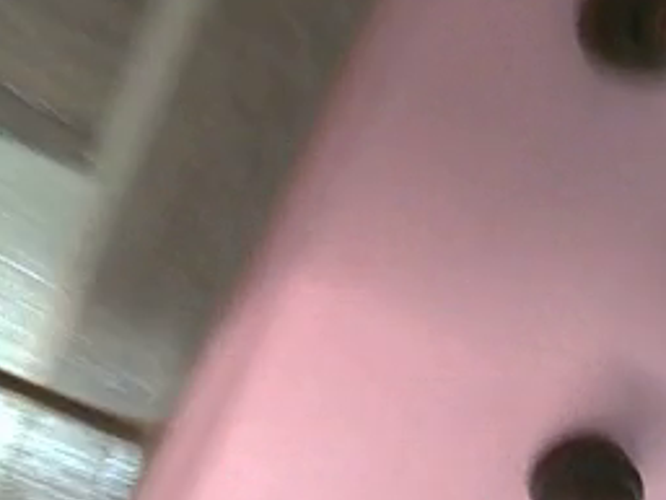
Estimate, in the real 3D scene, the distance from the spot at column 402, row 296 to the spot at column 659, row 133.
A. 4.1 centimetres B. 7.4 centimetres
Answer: A
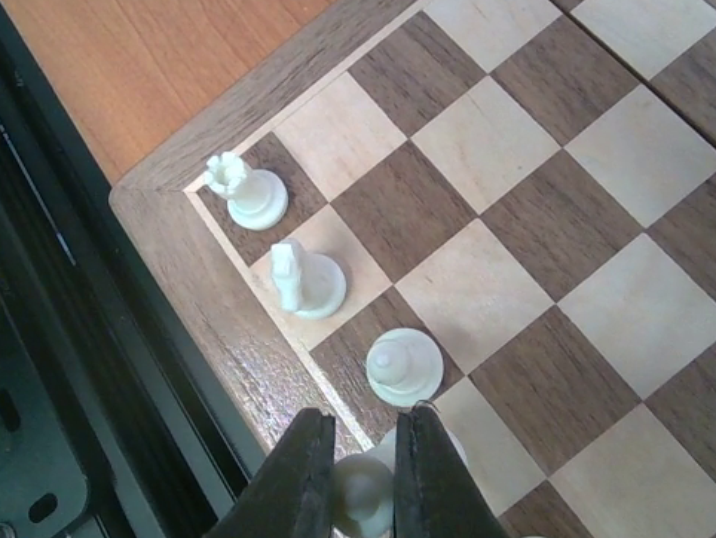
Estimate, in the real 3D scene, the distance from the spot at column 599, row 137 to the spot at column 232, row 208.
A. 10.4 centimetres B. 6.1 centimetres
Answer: A
